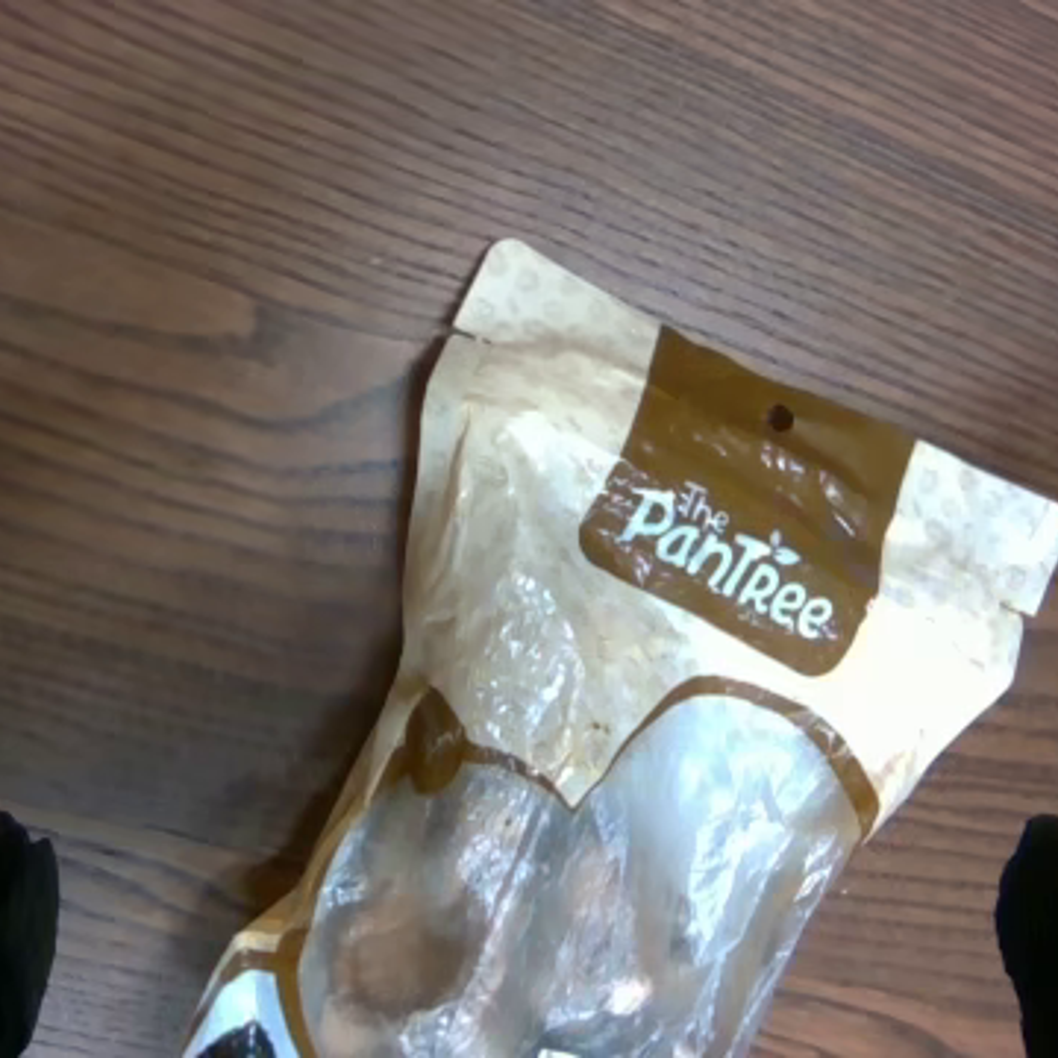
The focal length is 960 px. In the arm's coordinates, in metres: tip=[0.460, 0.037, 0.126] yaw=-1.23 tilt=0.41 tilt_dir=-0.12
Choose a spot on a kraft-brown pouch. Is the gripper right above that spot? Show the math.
Kraft-brown pouch: at (727, 648)
Going straight down, the gripper lands at: (382, 626)
Error right in the picture ≈ 0.075 m
Error up in the picture ≈ -0.002 m
Picture right, in the arm's axes = (cos(yaw), sin(yaw)) = (cos(-1.23), sin(-1.23)) = (0.334, -0.942)
Picture up, in the arm's axes = (-sin(yaw), cos(yaw)) = (0.942, 0.334)
Move = error right · picture right + error up · picture up = 0.075 · (0.334, -0.942) + (-0.002) · (0.942, 0.334) = (0.023, -0.071) m
Target = tip + move = (0.460, 0.037) + (0.023, -0.071) = (0.483, -0.034) m
Distance to move = √(0.023² + (-0.071)²) = 0.075 m
Lined up (within 0.02 m)? 0.075 ≥ 0.02, so no
